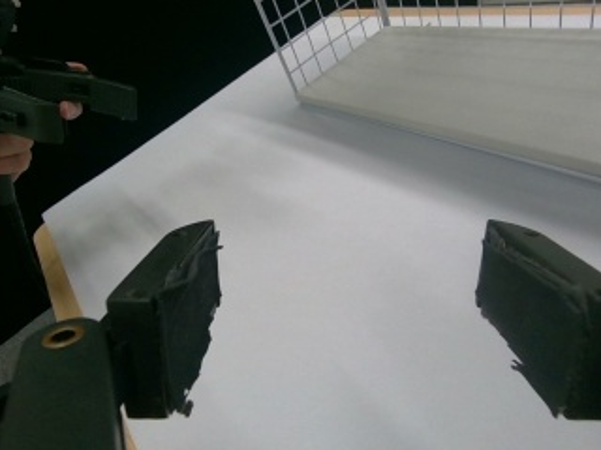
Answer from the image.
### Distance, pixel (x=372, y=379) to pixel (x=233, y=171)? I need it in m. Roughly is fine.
Around 0.27 m, point to point.

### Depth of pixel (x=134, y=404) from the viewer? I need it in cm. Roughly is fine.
7 cm or so.

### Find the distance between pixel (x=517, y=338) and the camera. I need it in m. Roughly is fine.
It's 0.08 m away.

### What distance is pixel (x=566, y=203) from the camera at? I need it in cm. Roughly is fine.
24 cm, roughly.

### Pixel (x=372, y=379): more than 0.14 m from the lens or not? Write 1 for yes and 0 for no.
1

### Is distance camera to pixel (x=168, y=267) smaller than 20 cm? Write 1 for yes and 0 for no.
1

